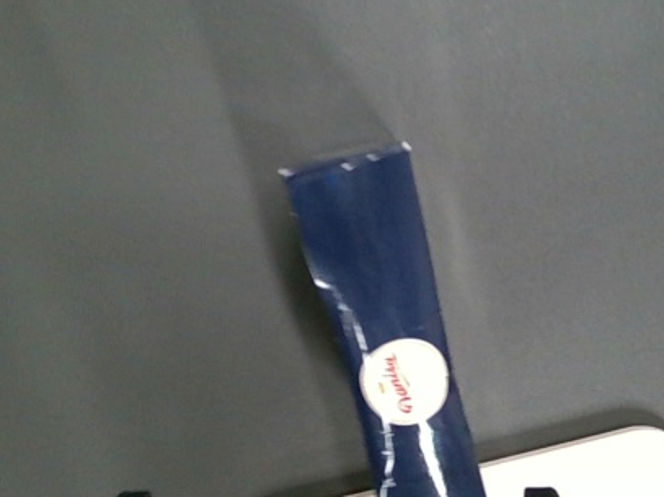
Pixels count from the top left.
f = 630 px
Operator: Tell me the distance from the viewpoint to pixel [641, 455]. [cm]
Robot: Approximately 32.2 centimeters
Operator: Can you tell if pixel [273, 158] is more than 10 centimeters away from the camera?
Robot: Yes
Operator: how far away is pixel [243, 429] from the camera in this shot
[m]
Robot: Approximately 0.341 meters
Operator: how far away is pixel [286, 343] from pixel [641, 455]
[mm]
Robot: Approximately 200 millimeters
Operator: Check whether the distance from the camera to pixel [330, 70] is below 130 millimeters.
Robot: No
